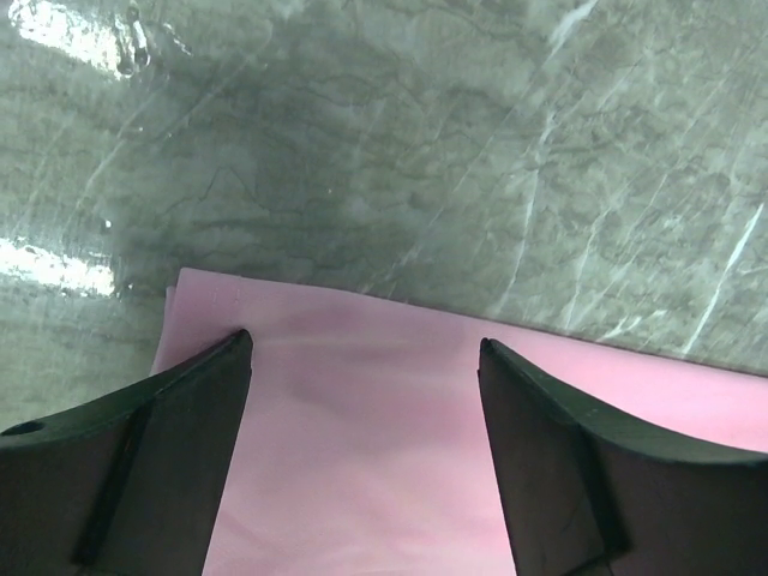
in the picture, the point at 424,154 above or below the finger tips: Above
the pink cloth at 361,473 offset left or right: Left 0.1 inches
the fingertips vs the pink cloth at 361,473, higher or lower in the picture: Higher
